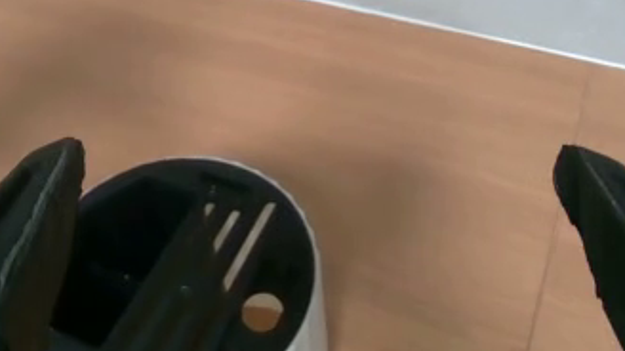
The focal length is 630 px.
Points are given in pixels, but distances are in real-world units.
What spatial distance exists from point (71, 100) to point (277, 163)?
0.270 m

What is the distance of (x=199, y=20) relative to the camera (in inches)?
30.09

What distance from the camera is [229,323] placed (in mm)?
297

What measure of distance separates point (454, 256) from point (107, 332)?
1.118 feet

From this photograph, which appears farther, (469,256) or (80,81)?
(80,81)

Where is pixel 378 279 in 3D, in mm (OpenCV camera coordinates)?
(55, 89, 539)

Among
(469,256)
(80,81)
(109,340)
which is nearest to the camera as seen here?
(109,340)

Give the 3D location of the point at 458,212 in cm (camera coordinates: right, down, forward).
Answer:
(13.4, 3.5, 58.7)

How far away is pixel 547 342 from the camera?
19.67 inches

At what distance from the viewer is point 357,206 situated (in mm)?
594

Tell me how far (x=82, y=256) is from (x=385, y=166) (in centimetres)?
36.4

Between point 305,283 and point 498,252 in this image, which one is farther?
point 498,252

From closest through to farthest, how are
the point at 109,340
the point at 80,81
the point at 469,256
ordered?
the point at 109,340, the point at 469,256, the point at 80,81

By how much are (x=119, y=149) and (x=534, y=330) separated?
43.9 cm

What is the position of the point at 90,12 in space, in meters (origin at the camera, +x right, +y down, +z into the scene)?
(-0.289, -0.212, 0.793)

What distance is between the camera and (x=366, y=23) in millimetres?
725

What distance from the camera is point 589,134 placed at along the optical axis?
2.058 feet

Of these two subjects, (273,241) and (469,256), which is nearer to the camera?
(273,241)

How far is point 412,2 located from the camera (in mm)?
708

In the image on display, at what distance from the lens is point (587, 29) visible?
648 mm

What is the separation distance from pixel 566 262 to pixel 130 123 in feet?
1.517

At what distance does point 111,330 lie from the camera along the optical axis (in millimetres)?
292

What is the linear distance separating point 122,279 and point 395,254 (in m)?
0.295
